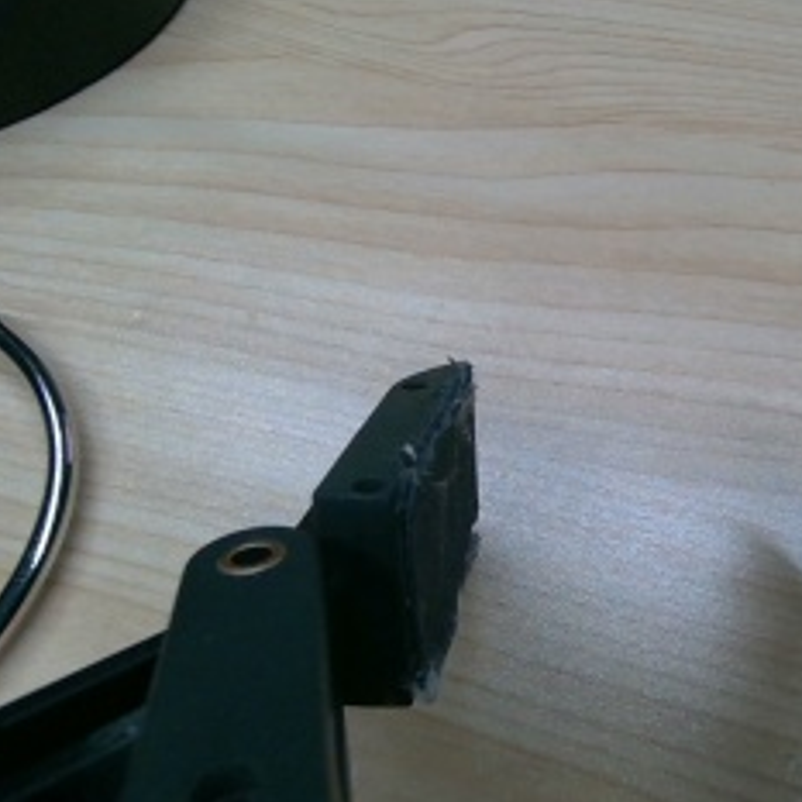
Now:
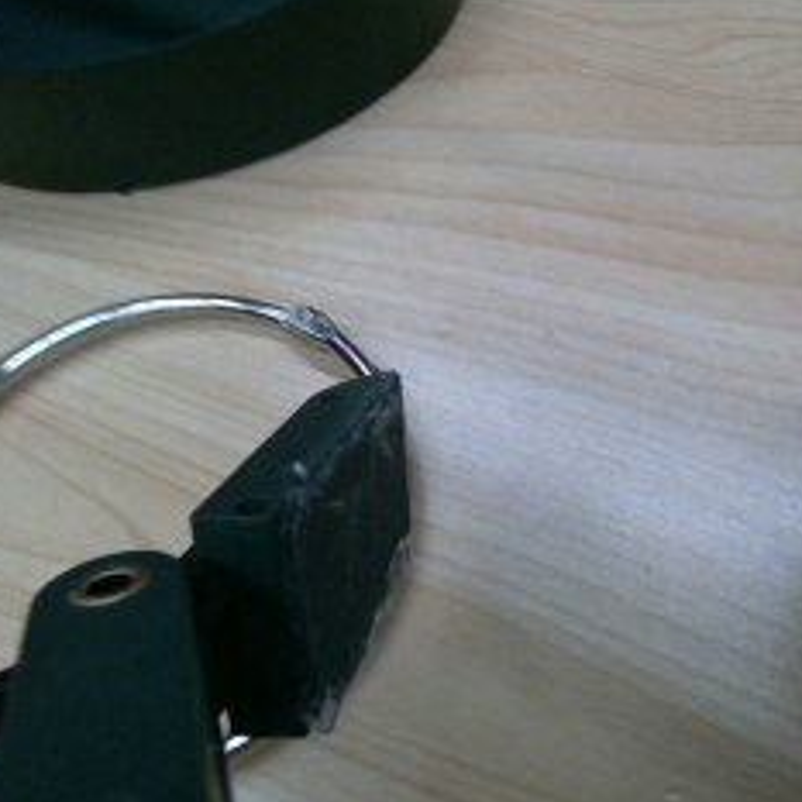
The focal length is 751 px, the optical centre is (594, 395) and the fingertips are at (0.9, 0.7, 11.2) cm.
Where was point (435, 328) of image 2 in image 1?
[124, 318]
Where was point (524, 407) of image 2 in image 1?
[216, 393]
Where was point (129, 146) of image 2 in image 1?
out of view
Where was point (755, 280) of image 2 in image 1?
[471, 256]
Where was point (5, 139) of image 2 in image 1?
out of view
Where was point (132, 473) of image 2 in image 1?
out of view
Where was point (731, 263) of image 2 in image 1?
[449, 241]
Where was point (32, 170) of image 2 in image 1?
out of view
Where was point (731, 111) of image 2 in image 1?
[462, 97]
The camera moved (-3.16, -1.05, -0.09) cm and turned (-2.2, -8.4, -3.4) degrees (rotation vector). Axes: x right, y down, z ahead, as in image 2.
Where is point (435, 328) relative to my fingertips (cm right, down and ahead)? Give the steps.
Same point in image 1: (124, 318)
Lens distortion: small
Without the rotation = (124, 318) rotated by (2.2, 8.4, 3.4) degrees = (269, 273)
Shift in x = 269 - 435 = -166 px
Pixels from centre = 269 - 594 = -325 px
Depth = (focal length * move right - pixels from centre * move ahead) / shift = (751 * (-3.16) - (-325) * (-0.09)) / (-166) = (-2373.16 - 29.25) / (-166) = -2402.41 / (-166) = 14.5 cm
Right of the camera = (x - centre x) * depth / focal length = (435 - 594) * 14.5 / 751 = -3.1 cm
Down from the camera = (y - centre y) * depth / focal length = (328 - 395) * 14.5 / 751 = -1.3 cm
Offset = (right, down, depth) - fingertips = (-3.1, -1.3, 14.5) - (0.9, 0.7, 11.2) = (-4.0, -2.0, 3.3) cm
Between the fingers? no
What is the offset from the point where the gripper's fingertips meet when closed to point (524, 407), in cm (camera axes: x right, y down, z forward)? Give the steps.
Same point in image 1: (216, 393)
Lens distortion: small
Without the rotation = (216, 393) rotated by (2.2, 8.4, 3.4) degrees = (346, 347)
Shift in x = 346 - 524 = -178 px
Pixels from centre = 346 - 594 = -248 px
Depth = (focal length * move right - pixels from centre * move ahead) / shift = (751 * (-3.16) - (-248) * (-0.09)) / (-178) = (-2373.16 - 22.32) / (-178) = -2395.48 / (-178) = 13.5 cm
Right of the camera = (x - centre x) * depth / focal length = (524 - 594) * 13.5 / 751 = -1.3 cm
Down from the camera = (y - centre y) * depth / focal length = (407 - 395) * 13.5 / 751 = 0.2 cm
Offset = (right, down, depth) - fingertips = (-1.3, 0.2, 13.5) - (0.9, 0.7, 11.2) = (-2.2, -0.5, 2.3) cm
Between the fingers? no
